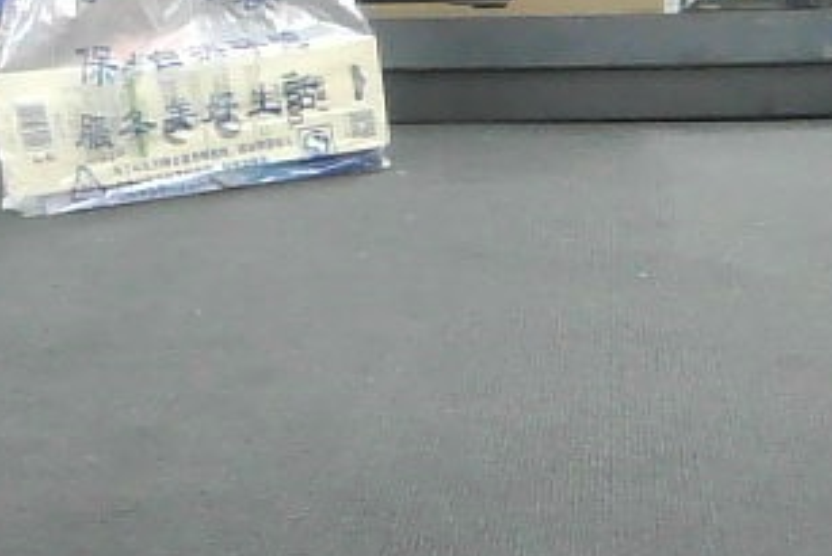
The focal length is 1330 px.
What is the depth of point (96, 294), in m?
0.66
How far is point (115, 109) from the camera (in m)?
0.81
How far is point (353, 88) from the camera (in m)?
0.87
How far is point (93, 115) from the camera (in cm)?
80.2
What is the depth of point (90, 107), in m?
0.80
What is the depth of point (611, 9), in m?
1.03
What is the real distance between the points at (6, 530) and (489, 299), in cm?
27.4
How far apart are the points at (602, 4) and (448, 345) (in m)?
0.56
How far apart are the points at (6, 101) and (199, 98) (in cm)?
11.0
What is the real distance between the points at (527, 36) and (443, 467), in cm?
65.2
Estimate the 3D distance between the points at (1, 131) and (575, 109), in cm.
42.7
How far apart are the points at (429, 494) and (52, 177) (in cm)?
49.4
